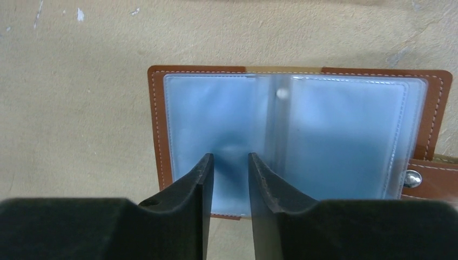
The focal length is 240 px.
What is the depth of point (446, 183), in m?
0.13
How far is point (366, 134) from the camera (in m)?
0.13
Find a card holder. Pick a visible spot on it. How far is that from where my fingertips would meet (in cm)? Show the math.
Where the fingertips would meet: pixel (230, 158), depth ≈ 15.0 cm
Card holder: pixel (328, 125), depth ≈ 12.9 cm
Forward = object depth − fingertip depth = 12.9 − 15.0 = -2.1 cm
Right of the fingertips ≈ 5.4 cm
Down from the fingertips ≈ -2.0 cm
Total distance = √(forward² + right² + down²) = √((-2.1)² + 5.4² + (-2.0)²) = 6.1 cm
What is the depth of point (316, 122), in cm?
13.0
